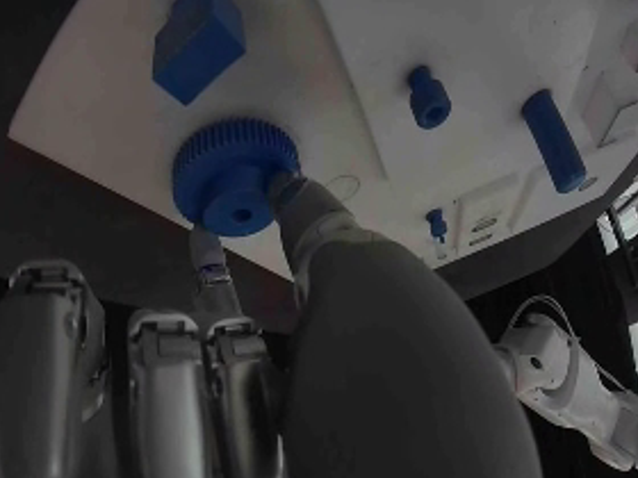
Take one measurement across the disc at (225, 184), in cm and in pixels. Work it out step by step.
Real size: about 4.6 cm
Endpoints: (203, 225), (261, 119)
Size in the image = sqrt((261 - 203)^2 + (225 - 119)^2) = 121 px
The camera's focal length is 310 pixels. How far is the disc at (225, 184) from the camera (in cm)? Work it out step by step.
Distance from the camera = focal length * real size / size in the image = 310 * 4.6 / 121 = 11.8 cm
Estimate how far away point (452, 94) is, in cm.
10.1
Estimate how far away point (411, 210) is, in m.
0.212
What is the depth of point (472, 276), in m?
0.471
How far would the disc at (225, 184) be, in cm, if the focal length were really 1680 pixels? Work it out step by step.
Distance from the camera = focal length * real size / size in the image = 1680 * 4.6 / 121 = 63.9 cm
